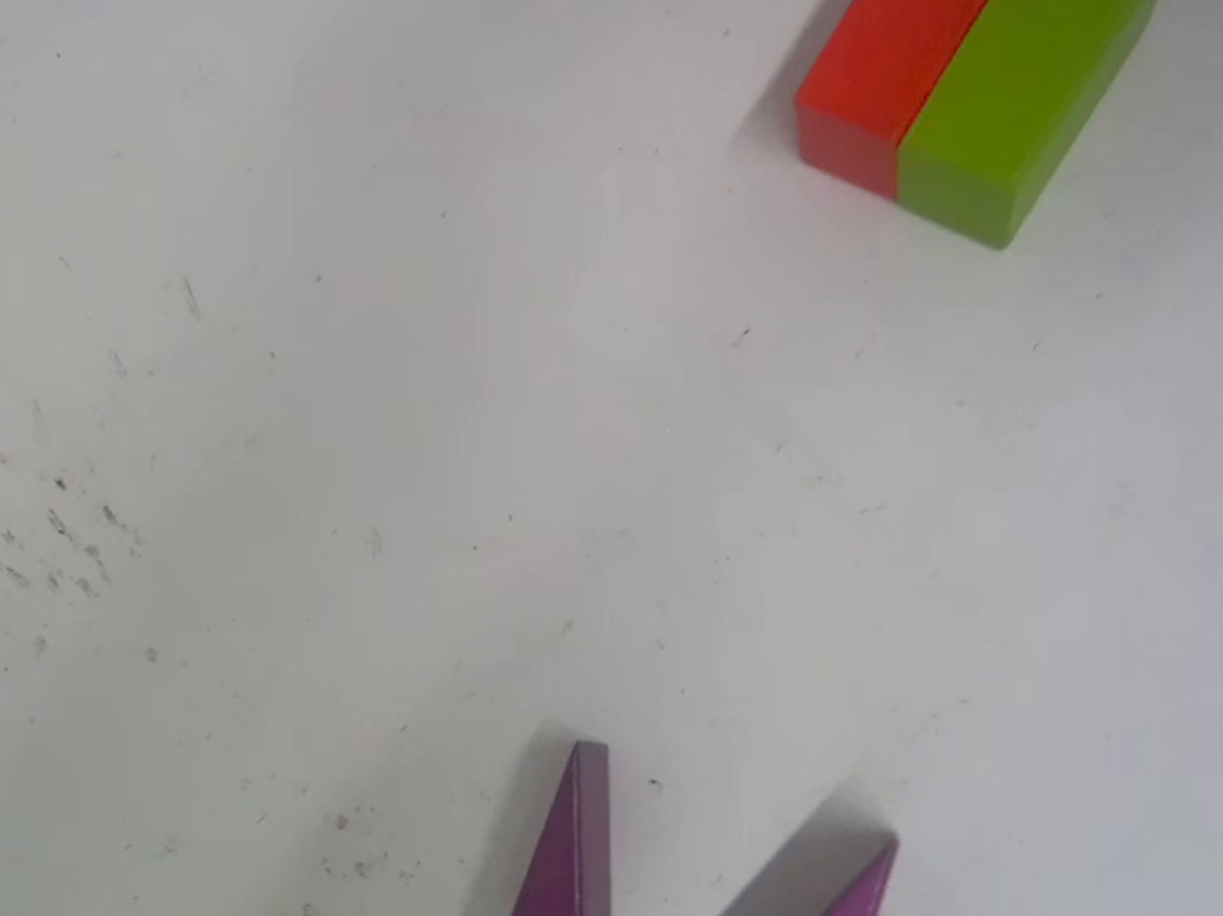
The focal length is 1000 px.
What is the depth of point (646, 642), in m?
0.275
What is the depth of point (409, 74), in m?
0.332
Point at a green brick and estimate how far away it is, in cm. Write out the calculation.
Pixel: (1058, 28)
Endpoints: (971, 30), (1094, 108)
Size in the image = √((1094 − 971)² + (108 − 30)²) = 146 px
Real size ≈ 3.3 cm
Depth = focal length × real size ÷ size in the image = 1000 × 3.3 ÷ 146 = 22.6 cm
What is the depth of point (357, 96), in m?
0.340
